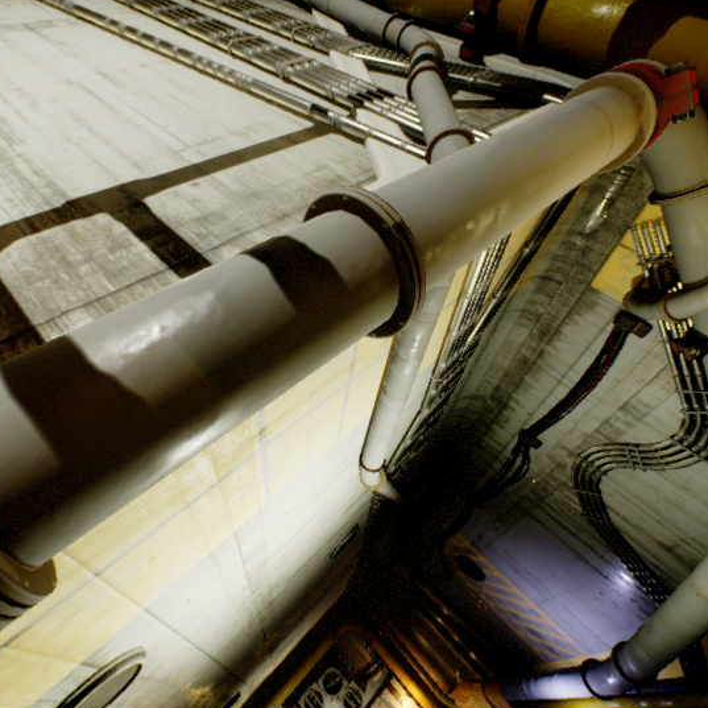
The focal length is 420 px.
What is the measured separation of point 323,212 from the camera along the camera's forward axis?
169 centimetres

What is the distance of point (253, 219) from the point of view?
8.15 ft

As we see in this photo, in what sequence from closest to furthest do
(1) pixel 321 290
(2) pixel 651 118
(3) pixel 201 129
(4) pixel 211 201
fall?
(1) pixel 321 290
(4) pixel 211 201
(2) pixel 651 118
(3) pixel 201 129

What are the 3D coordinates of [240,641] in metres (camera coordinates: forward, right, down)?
(6.91, -1.88, 4.70)

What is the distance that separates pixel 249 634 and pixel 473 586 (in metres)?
7.61

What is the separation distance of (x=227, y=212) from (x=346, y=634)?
18.3 metres

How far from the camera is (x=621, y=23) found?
158 inches

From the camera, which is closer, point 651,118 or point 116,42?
point 651,118

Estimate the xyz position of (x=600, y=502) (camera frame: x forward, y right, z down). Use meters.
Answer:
(7.46, 4.12, 2.50)

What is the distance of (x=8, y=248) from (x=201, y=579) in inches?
119

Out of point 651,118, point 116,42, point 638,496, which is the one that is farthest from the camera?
point 638,496

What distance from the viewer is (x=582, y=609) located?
948 centimetres

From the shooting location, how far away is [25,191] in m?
2.40

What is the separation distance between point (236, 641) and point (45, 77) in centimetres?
772

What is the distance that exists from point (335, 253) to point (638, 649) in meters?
8.68

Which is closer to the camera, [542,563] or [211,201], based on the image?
[211,201]

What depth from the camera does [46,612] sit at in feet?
7.14

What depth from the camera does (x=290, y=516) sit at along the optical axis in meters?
4.56

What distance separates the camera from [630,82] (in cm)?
285

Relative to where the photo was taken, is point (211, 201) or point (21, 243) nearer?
point (21, 243)

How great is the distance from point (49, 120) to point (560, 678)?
12537 millimetres

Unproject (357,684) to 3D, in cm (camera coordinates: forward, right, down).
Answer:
(1560, 8, 1197)

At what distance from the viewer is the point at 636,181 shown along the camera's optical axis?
481cm
